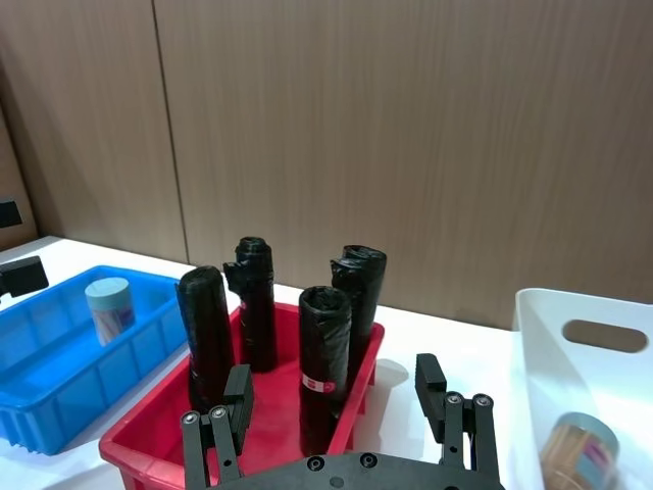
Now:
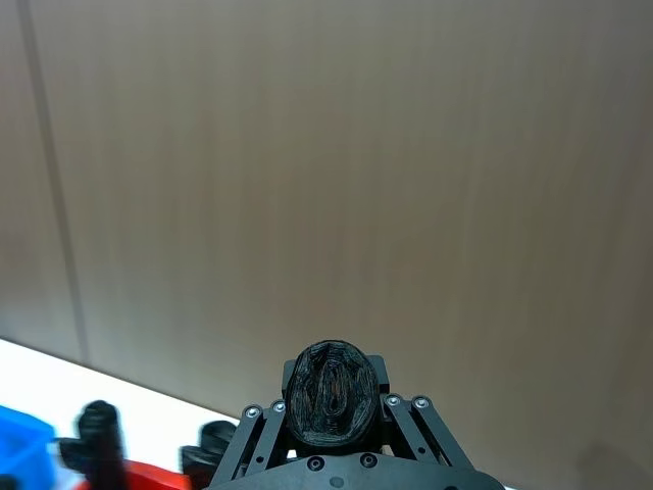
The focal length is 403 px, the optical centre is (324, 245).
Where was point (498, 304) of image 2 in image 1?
[582, 150]
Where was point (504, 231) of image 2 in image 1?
[591, 79]
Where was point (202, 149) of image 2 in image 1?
[305, 39]
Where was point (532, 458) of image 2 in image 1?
[608, 292]
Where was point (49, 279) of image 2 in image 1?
[151, 185]
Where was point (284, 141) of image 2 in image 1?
[384, 21]
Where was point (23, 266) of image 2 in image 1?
[126, 176]
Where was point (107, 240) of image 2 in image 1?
[209, 139]
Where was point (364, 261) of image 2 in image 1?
[458, 126]
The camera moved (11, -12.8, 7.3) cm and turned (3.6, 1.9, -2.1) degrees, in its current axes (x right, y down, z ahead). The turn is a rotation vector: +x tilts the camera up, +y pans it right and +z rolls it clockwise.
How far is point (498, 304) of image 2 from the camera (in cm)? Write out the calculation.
In image 1: (582, 150)
Lens distortion: small
Without the rotation = (582, 150) rotated by (-3.6, -1.9, 2.1) degrees = (563, 187)
Disparity in y = 187 - 304 = -117 px
Pixels from centre = 187 - 245 = -58 px
Depth = (focal length * move down - pixels from centre * move ahead) / disparity = (403 * (-12.8) - (-58) * 7.3) / (-117) = (-5158.4 - (-423.4)) / (-117) = -4735 / (-117) = 40.5 cm
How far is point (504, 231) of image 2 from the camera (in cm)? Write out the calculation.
In image 1: (591, 79)
Lens distortion: small
Without the rotation = (591, 79) rotated by (-3.6, -1.9, 2.1) degrees = (572, 120)
Disparity in y = 120 - 231 = -111 px
Pixels from centre = 120 - 245 = -125 px
Depth = (focal length * move down - pixels from centre * move ahead) / disparity = (403 * (-12.8) - (-125) * 7.3) / (-111) = (-5158.4 - (-912.5)) / (-111) = -4245.9 / (-111) = 38.3 cm
